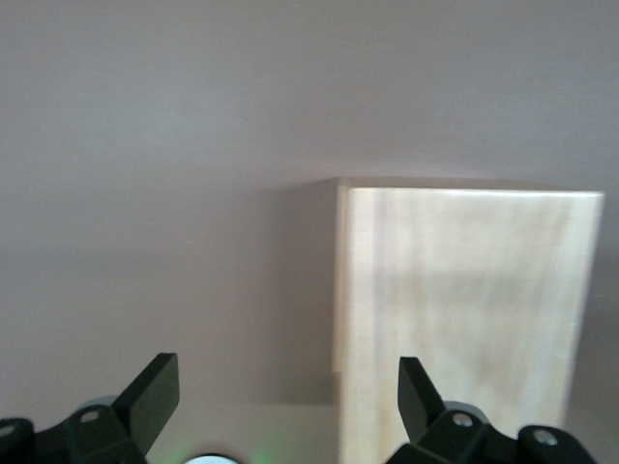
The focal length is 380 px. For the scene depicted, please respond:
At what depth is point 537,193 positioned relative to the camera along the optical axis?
1.270ft

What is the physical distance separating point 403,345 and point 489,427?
1.048ft

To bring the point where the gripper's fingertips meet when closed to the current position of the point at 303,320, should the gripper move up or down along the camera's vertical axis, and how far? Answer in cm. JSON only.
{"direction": "down", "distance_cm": 8.1}

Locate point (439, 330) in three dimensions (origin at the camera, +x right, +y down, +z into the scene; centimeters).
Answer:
(14.2, 10.5, 41.8)

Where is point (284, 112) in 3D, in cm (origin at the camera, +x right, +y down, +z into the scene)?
(-4.2, -18.9, 57.1)

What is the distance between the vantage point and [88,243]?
61.6 centimetres

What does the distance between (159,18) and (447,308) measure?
0.56 metres

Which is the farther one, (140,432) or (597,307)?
(597,307)

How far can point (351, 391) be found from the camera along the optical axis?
43.1 cm

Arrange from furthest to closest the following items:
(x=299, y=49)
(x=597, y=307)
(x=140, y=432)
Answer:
(x=597, y=307), (x=299, y=49), (x=140, y=432)

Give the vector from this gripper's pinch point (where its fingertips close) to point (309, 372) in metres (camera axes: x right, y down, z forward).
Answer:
(0.004, 0.178, 0.495)

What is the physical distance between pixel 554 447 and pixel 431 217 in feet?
1.02

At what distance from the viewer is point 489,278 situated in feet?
1.33

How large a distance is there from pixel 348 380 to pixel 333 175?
0.31 meters

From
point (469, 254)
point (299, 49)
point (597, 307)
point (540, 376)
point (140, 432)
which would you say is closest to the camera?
point (140, 432)

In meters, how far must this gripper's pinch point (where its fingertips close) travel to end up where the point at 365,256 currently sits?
0.25

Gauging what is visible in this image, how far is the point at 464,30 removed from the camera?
1.790ft

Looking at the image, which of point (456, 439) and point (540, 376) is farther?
point (540, 376)

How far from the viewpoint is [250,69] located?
1.834 feet

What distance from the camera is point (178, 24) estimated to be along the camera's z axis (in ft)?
1.80

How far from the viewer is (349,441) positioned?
1.462 feet

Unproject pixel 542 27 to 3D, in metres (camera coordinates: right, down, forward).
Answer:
(0.336, -0.306, 0.544)

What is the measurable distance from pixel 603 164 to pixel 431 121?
0.28m

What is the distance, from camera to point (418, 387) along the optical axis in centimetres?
12.4

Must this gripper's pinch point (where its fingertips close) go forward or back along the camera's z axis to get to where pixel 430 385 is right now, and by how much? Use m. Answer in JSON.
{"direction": "back", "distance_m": 0.024}

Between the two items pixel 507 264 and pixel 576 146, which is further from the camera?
pixel 576 146

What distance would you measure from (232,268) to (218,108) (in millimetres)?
254
